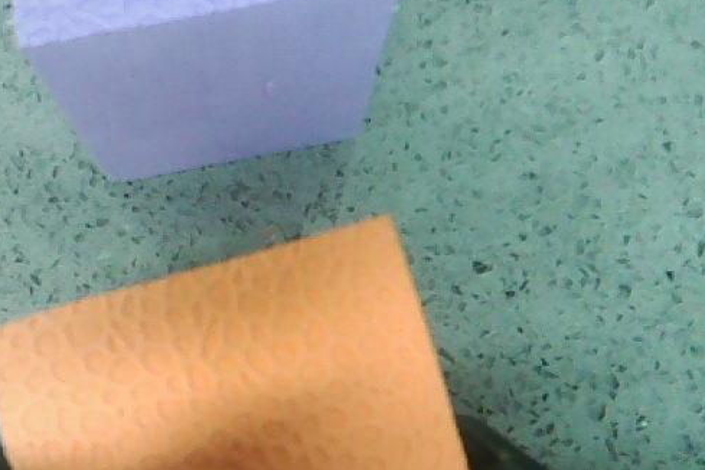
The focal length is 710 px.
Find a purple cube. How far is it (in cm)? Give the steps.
Position in the image: (170, 80)
Endpoints: (48, 85), (372, 85)
Span in pixels = 372 − 48 = 324 px
True span ≈ 6.2 cm
Distance = focal length × true span / span in pixels = 710 × 6.2 / 324 = 13.6 cm
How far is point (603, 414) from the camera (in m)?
0.151
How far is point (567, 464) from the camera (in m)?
0.150
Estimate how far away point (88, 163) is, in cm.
16.8
